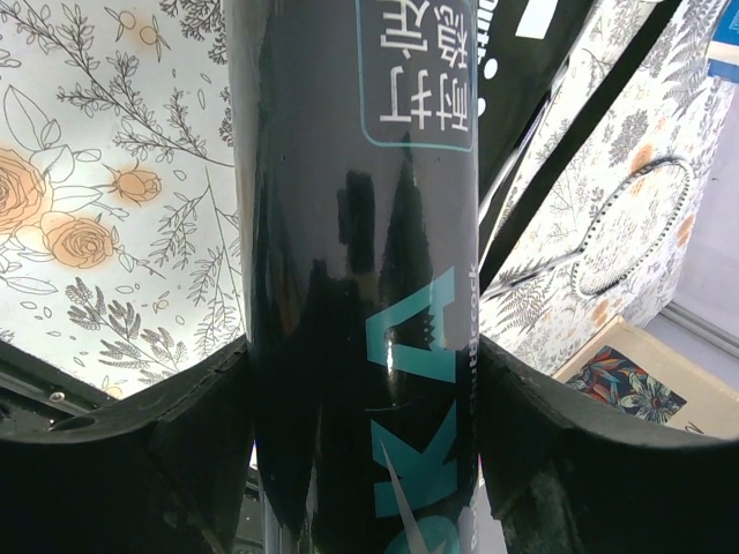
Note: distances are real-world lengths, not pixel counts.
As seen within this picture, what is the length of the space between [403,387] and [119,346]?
218mm

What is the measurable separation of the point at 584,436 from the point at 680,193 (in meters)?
0.71

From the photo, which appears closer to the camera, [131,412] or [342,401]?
[131,412]

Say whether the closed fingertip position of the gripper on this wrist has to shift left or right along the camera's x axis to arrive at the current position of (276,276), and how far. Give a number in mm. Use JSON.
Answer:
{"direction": "left", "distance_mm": 20}

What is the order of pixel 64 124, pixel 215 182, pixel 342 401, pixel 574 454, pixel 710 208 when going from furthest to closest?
1. pixel 710 208
2. pixel 215 182
3. pixel 64 124
4. pixel 342 401
5. pixel 574 454

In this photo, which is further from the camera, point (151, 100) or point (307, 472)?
point (151, 100)

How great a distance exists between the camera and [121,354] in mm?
261

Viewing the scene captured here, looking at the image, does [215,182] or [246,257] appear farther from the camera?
[215,182]

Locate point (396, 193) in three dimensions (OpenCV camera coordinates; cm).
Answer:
(0.6, -1.9, 9.8)

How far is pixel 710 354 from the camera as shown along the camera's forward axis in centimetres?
88.1

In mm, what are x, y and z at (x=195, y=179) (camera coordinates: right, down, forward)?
(-91, -53, 232)

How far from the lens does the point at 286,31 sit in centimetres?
9.6

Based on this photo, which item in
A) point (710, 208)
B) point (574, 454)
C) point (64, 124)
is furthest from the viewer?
point (710, 208)

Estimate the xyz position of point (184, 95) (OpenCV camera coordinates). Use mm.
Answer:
(-87, -87, 208)

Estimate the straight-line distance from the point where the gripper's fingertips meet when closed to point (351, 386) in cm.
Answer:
4.9

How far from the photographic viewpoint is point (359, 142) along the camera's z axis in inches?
3.77

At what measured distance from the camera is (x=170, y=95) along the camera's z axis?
20.5 centimetres

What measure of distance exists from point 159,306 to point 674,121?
0.56 metres

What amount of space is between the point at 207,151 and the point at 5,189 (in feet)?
0.28

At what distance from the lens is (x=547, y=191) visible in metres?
0.41

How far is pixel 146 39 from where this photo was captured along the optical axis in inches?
7.44

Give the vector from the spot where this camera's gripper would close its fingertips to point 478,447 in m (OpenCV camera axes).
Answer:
(0.032, 0.027, -0.024)

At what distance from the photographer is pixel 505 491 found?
0.10m

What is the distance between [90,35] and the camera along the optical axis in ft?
0.58

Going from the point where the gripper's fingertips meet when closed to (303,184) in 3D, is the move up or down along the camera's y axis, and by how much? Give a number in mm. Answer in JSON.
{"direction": "up", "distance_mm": 40}

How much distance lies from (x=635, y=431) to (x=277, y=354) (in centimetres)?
7.3

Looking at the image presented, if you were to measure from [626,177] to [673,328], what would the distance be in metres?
0.58
